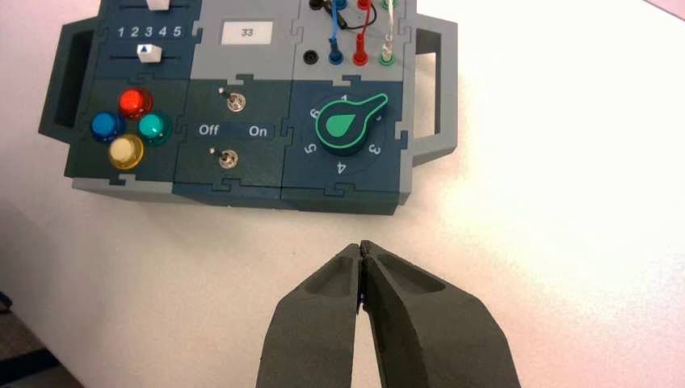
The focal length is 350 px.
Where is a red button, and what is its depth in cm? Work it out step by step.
Location: (136, 97)
Opposite edges: (119, 104), (152, 104)
Size in the image = 152 - 119 = 33 px
Real size ~ 2.9 cm
Depth = focal length * real size / size in the image = 350 * 2.9 / 33 = 30.8 cm
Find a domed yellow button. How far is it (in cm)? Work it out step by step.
Location: (127, 149)
Opposite edges: (126, 134), (126, 169)
Size in the image = 169 - 134 = 35 px
Real size ~ 3.2 cm
Depth = focal length * real size / size in the image = 350 * 3.2 / 35 = 32.0 cm
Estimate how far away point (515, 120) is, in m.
0.38
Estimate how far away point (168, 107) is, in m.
0.32
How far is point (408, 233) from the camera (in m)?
0.37
